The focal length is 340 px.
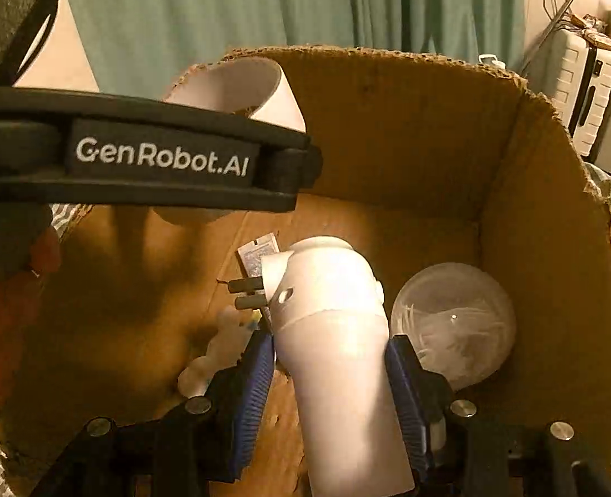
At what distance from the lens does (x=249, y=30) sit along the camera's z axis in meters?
1.01

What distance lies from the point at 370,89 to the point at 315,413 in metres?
0.20

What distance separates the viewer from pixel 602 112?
3.294 feet

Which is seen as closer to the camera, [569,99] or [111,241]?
[111,241]

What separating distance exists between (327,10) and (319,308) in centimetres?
175.1

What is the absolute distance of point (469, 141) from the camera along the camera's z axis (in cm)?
21.7

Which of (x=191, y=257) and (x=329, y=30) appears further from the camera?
(x=329, y=30)

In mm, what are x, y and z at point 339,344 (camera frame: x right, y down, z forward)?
(10, 29, 99)

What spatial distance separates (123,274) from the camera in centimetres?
19.3

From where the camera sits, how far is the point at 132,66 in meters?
0.72

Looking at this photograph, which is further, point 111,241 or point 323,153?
point 323,153

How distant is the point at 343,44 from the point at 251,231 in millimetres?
1717

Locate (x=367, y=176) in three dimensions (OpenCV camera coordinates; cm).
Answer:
(5.3, -6.2, 28.7)

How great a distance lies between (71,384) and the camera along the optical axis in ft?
0.48

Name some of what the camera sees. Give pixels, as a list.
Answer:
- cardboard box [542, 192]

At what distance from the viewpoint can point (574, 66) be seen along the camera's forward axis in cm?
95.5

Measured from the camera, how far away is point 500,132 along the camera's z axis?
19.7 centimetres

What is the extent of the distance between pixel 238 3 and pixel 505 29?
1.35 meters
